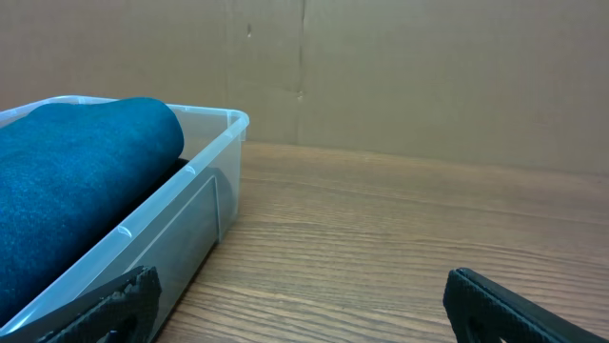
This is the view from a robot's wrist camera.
Do I correct left or right to get aligned with the sparkly blue cloth located at <88, 153>?
left
Please estimate how far the sparkly blue cloth located at <88, 153> lies ahead of the gripper tips along its pointing axis.
0.161m
